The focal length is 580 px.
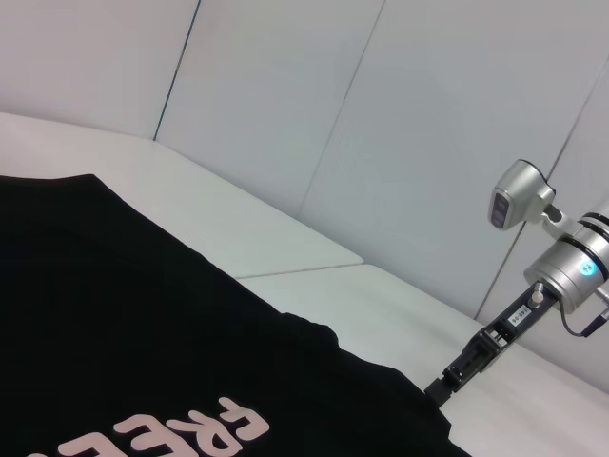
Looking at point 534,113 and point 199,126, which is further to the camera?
point 199,126

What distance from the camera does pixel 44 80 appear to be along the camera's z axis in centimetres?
102.1

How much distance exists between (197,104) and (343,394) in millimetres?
826

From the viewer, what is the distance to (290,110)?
107.7cm

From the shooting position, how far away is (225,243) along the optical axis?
0.79m

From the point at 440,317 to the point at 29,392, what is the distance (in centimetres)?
62.3

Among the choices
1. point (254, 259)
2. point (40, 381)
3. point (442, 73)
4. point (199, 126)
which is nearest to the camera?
point (40, 381)

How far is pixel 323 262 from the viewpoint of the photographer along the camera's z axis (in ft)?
2.92

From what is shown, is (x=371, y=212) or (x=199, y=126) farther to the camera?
(x=199, y=126)

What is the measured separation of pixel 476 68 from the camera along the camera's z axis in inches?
35.78

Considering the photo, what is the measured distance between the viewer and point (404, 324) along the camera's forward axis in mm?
769

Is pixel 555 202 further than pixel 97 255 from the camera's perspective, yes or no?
Yes

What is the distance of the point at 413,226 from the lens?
0.97 metres

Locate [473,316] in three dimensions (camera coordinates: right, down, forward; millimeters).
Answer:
(277, 133, 920)

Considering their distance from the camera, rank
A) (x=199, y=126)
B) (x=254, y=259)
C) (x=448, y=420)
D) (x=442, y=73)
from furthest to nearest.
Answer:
(x=199, y=126) > (x=442, y=73) > (x=254, y=259) > (x=448, y=420)

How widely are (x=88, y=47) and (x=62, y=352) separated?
0.79 meters

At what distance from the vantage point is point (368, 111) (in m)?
1.00

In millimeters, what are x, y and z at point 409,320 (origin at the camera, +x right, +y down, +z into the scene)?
(152, 120, 789)

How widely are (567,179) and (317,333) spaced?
487 millimetres

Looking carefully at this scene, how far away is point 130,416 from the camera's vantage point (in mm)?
380

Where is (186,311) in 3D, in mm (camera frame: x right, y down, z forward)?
(-105, 75, 549)

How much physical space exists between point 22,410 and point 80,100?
2.793 feet

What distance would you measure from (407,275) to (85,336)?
2.083 ft
